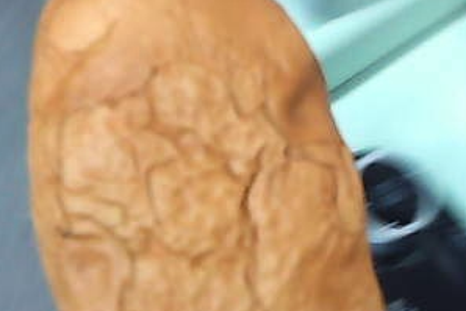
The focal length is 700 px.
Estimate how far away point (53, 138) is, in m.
0.095
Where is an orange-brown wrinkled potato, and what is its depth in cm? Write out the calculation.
Pixel: (199, 194)
Endpoints: (54, 289), (360, 188)
Apparent span = √((360 − 54)² + (289 − 188)²) = 322 px
Physical span ≈ 4.6 cm
Distance = focal length × physical span ÷ apparent span = 700 × 4.6 ÷ 322 = 10.0 cm
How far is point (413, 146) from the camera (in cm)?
27.1
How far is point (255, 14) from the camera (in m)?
0.103
